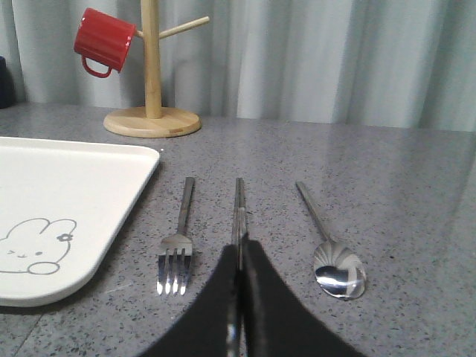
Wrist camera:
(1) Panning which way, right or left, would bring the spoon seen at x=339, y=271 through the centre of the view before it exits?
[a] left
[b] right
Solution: b
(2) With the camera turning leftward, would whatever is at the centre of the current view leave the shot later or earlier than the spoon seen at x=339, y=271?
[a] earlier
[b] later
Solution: b
